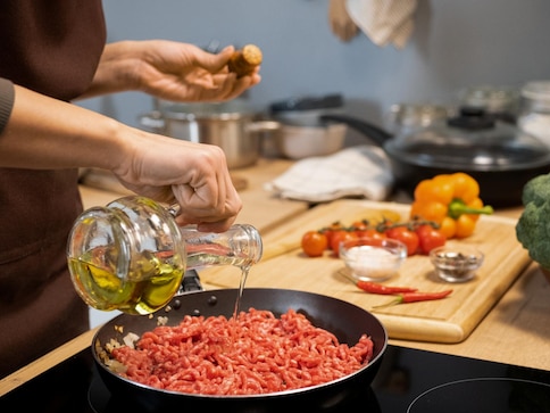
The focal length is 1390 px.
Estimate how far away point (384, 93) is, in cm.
245.8
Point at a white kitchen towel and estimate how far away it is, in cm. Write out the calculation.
Position in the image: (336, 176)
Edges: (265, 186), (390, 170)
Span in the image = √((390 − 265)² + (186 − 170)²) = 126 px
True span ≈ 20.0 cm
Depth = focal length × true span ÷ span in the image = 1390 × 20.0 ÷ 126 = 220.6 cm
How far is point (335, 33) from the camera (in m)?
2.397
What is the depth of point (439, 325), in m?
1.577
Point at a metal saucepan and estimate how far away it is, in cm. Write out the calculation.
Position in the image: (253, 404)
Edges: (97, 365), (385, 343)
Span in the image = √((385 − 97)² + (365 − 343)²) = 289 px
True span ≈ 28.8 cm
Depth = focal length × true span ÷ span in the image = 1390 × 28.8 ÷ 289 = 138.5 cm
